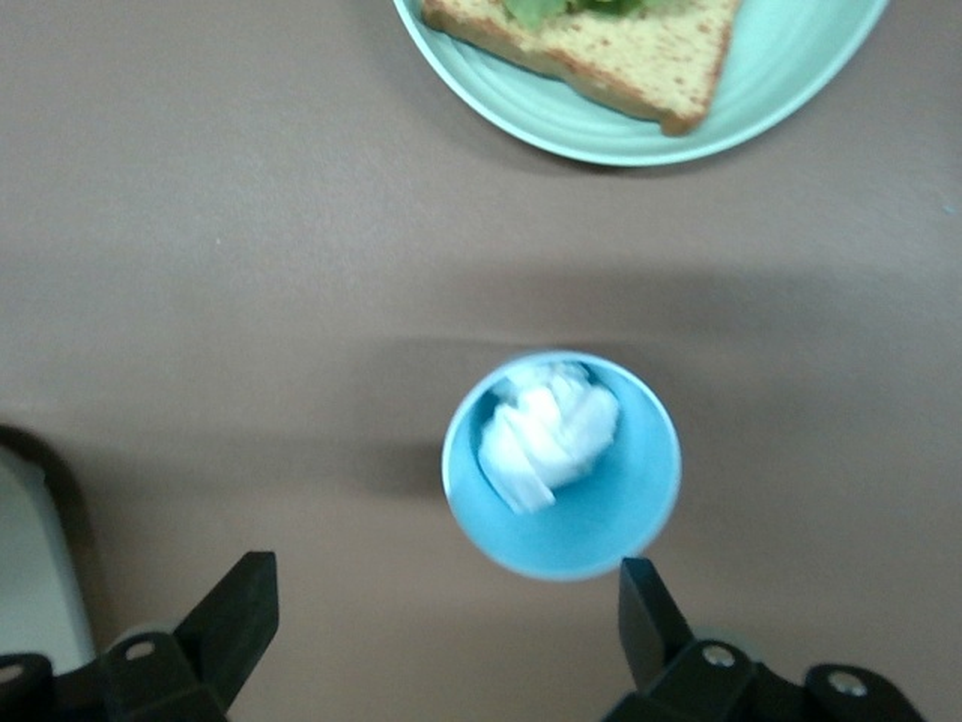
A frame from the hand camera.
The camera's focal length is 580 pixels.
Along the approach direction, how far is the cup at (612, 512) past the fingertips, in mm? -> approximately 57 millimeters
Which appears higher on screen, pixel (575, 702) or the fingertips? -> the fingertips
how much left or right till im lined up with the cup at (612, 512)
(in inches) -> 2.3 inches to the right
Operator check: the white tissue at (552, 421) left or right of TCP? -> right
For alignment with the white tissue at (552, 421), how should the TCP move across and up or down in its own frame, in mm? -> 36 millimeters to the right / 36 millimeters up
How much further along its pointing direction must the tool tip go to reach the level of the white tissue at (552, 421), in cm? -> approximately 6.5 centimeters
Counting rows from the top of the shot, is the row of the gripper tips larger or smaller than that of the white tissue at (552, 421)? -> larger
